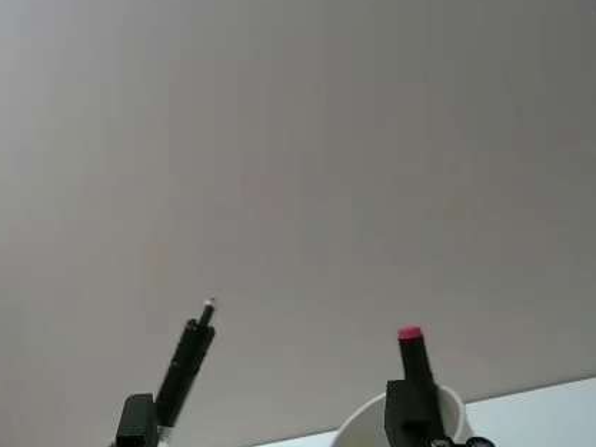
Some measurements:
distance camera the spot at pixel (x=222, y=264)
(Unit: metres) 0.521 m.
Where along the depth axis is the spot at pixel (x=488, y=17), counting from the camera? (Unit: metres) 0.355 m.
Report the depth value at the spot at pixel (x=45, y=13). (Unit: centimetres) 46.2 cm.
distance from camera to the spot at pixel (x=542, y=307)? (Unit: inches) 16.9 in.
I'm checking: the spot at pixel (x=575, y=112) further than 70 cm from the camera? Nope.
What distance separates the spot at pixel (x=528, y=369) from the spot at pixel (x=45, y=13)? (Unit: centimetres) 49.2 cm.
